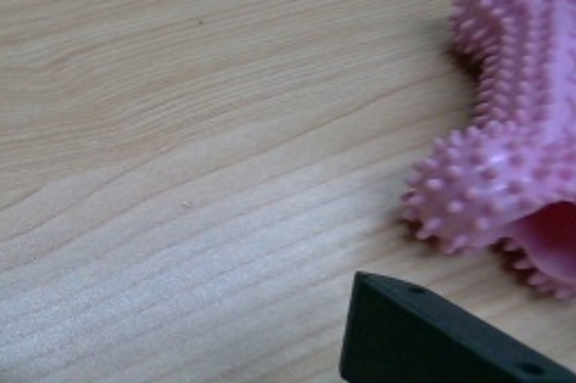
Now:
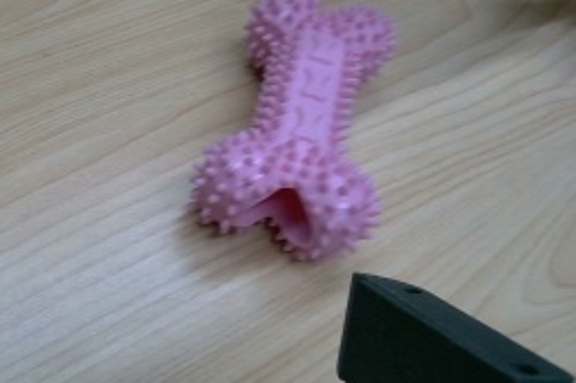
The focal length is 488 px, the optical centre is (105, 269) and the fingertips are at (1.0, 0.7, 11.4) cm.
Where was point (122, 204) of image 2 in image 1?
[305, 205]
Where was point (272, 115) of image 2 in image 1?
[529, 104]
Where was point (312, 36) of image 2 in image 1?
[570, 11]
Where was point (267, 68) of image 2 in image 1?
[497, 50]
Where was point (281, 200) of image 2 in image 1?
[536, 217]
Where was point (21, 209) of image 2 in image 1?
[180, 199]
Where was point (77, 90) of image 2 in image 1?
[240, 65]
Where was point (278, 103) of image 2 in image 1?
[537, 90]
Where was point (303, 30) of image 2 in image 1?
[555, 3]
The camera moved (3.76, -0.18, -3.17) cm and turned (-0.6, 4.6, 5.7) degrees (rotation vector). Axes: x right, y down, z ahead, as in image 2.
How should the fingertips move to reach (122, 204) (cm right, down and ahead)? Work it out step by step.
Match in image 1: (305, 205)
Lens distortion: small
Without the rotation = (305, 205) rotated by (0.6, -4.6, -5.7) degrees = (254, 185)
Disparity in x = 254 - 122 = 132 px
Pixels from centre = 254 - 105 = 149 px
Depth = (focal length * move right - pixels from centre * move ahead) / disparity = (488 * 3.76 - 149 * (-3.17)) / 132 = (1834.88 - (-472.33)) / 132 = 2307.21 / 132 = 17.5 cm
Right of the camera = (x - centre x) * depth / focal length = (122 - 105) * 17.5 / 488 = 0.6 cm
Down from the camera = (y - centre y) * depth / focal length = (204 - 269) * 17.5 / 488 = -2.3 cm
Offset = (right, down, depth) - fingertips = (0.6, -2.3, 17.5) - (1.0, 0.7, 11.4) = (-0.4, -3.0, 6.1) cm
Between the fingers? no
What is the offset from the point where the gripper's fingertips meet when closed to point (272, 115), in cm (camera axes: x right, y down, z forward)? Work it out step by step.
Match in image 1: (529, 104)
Lens distortion: small
Without the rotation = (529, 104) rotated by (0.6, -4.6, -5.7) degrees = (449, 71)
Disparity in x = 449 - 272 = 177 px
Pixels from centre = 449 - 105 = 344 px
Depth = (focal length * move right - pixels from centre * move ahead) / disparity = (488 * 3.76 - 344 * (-3.17)) / 177 = (1834.88 - (-1090.48)) / 177 = 2925.36 / 177 = 16.5 cm
Right of the camera = (x - centre x) * depth / focal length = (272 - 105) * 16.5 / 488 = 5.6 cm
Down from the camera = (y - centre y) * depth / focal length = (115 - 269) * 16.5 / 488 = -5.2 cm
Offset = (right, down, depth) - fingertips = (5.6, -5.2, 16.5) - (1.0, 0.7, 11.4) = (4.6, -5.9, 5.1) cm
Between the fingers? no
